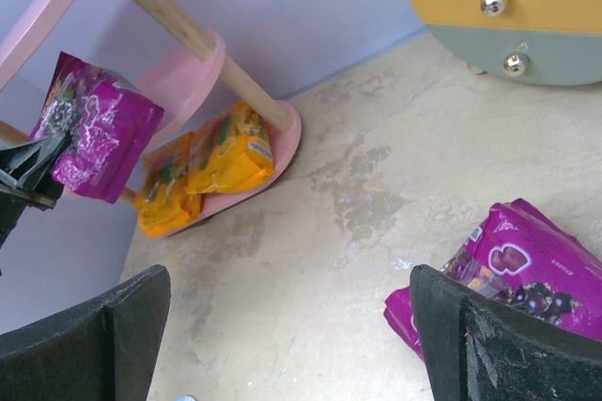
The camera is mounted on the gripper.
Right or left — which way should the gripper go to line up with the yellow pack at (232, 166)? left
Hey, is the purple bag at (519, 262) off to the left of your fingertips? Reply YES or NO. NO
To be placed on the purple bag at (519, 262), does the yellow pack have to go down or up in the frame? down
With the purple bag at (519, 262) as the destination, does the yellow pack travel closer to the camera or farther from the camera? closer
